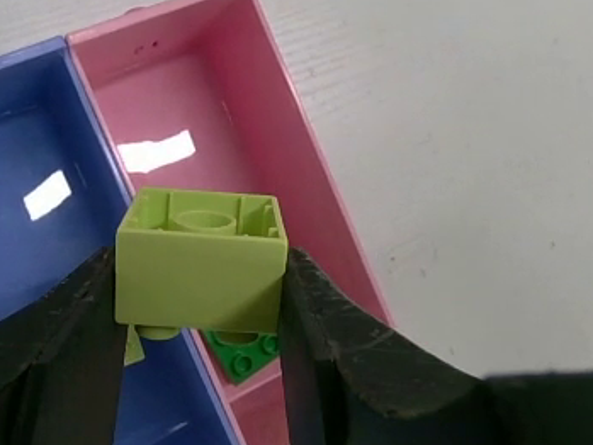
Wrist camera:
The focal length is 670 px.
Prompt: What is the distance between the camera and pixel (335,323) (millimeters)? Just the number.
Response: 99

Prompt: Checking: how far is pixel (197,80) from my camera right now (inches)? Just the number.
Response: 12

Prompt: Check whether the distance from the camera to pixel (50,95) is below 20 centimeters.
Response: No.

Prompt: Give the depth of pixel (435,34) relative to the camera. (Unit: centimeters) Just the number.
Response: 36

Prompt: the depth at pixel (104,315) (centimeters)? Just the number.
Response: 12

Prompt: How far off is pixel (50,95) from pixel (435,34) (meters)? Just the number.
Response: 0.21

